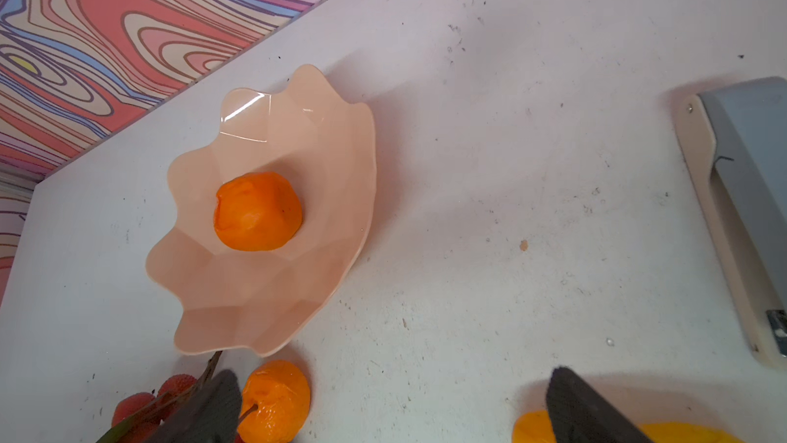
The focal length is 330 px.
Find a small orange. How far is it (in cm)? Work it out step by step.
Position in the image: (259, 213)
Endpoints: (215, 211), (301, 211)
Size in pixels = 301 - 215 = 86 px
Real size ~ 7.6 cm
Depth = focal length * real size / size in pixels = 330 * 7.6 / 86 = 29.2 cm
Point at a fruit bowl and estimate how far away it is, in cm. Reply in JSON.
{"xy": [249, 297], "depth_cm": 31.2}
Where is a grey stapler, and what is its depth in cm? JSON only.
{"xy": [742, 125], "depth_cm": 17.8}
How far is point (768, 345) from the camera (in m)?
0.176
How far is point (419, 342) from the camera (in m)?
0.259
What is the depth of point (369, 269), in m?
0.296
